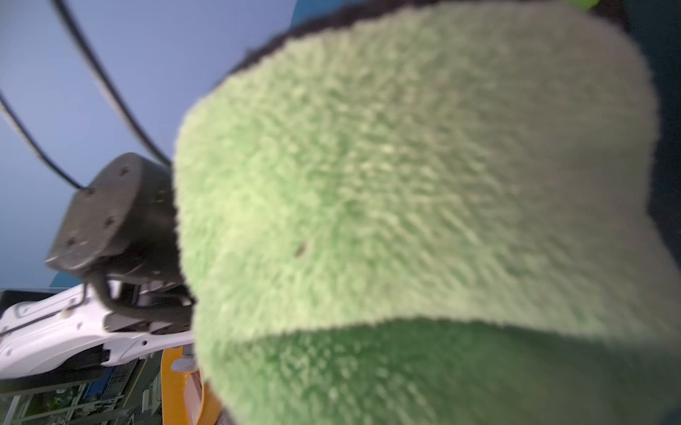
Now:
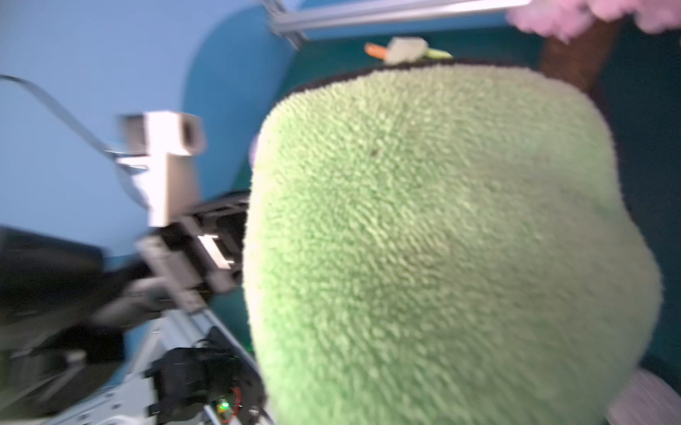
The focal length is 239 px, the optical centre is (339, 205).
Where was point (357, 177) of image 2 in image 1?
moved
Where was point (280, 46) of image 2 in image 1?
out of view
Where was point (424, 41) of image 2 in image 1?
out of view
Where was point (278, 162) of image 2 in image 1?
moved
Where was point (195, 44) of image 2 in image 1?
out of view
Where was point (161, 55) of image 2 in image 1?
out of view
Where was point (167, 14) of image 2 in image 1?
out of view
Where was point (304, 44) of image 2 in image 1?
out of view
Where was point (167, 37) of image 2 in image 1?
out of view
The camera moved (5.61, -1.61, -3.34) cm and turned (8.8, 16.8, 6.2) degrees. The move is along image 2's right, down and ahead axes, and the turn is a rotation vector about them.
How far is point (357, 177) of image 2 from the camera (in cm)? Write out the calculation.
In image 1: it moved, so can't triangulate
Depth ≈ 5.4 cm
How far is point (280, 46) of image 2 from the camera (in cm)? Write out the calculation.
In image 1: out of view, so can't triangulate
Depth ≈ 73.9 cm
